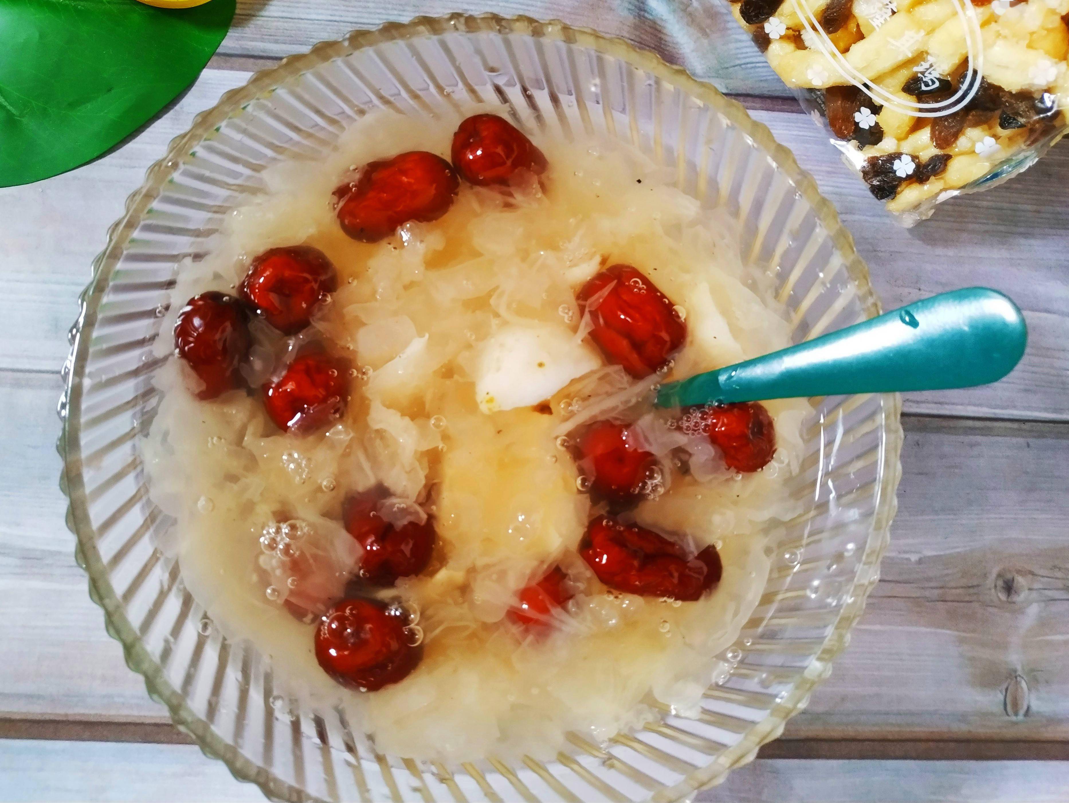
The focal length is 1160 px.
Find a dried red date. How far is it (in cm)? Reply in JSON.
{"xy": [647, 561], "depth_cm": 28.2}
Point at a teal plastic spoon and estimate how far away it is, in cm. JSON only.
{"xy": [878, 355], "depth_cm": 22.2}
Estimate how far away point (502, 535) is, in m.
0.29
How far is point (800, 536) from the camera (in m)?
0.30
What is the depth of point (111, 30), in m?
0.33
